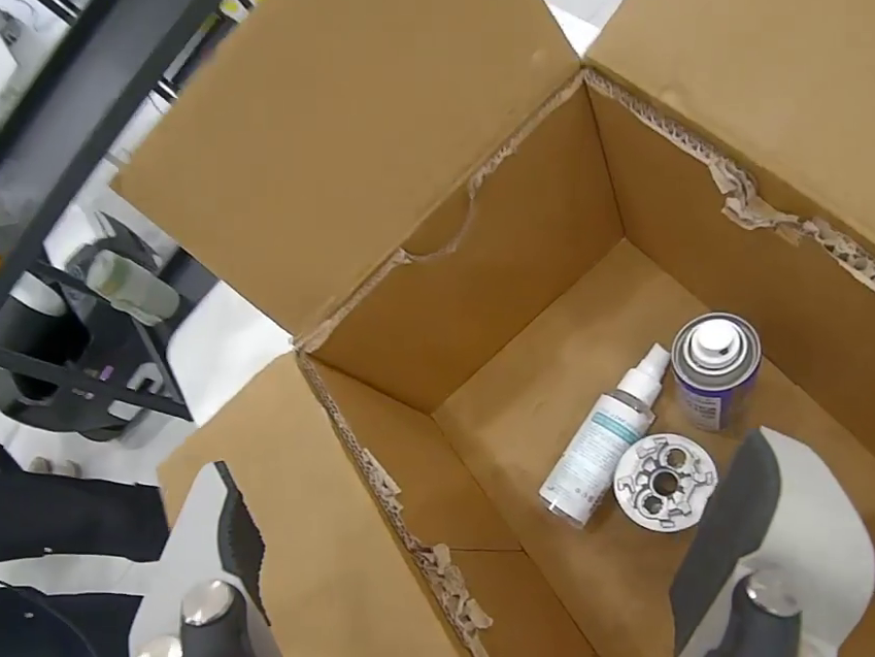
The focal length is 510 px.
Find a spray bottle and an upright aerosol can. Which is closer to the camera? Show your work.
Spray bottle: at (602, 451), depth ≈ 32.9 cm
Upright aerosol can: at (716, 361), depth ≈ 25.8 cm
Compare the depths: 25.8 < 32.9
Answer: upright aerosol can
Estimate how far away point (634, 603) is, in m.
0.331
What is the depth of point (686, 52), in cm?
23.6
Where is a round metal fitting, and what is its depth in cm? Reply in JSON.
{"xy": [665, 483], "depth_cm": 29.4}
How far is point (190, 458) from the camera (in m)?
0.301
